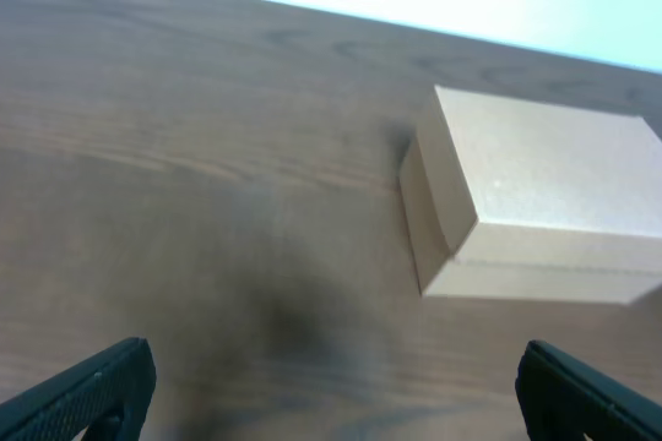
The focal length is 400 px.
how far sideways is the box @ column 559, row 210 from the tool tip Something like 14.3 centimeters to the right.
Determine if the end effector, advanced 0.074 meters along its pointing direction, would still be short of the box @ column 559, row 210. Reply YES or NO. YES
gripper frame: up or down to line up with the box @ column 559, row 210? It's down in the gripper's frame.
